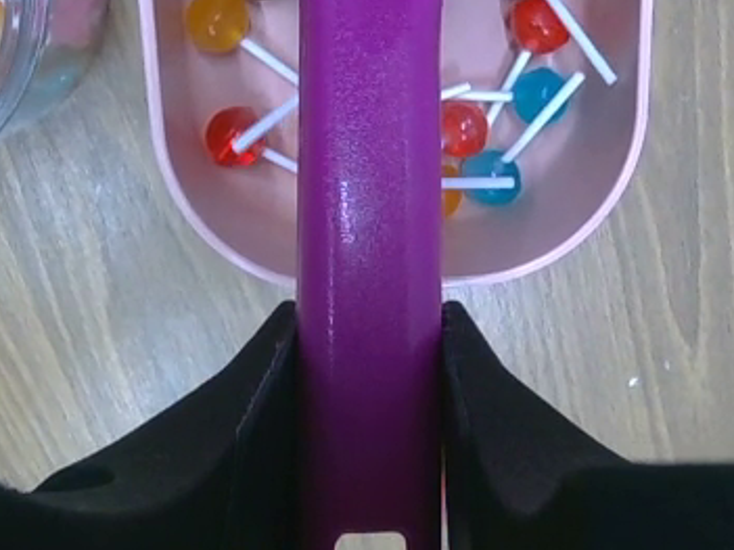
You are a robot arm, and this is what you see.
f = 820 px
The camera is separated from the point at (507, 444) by 86mm.
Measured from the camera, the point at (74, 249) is 216mm away.
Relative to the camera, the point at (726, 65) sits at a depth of 209mm.
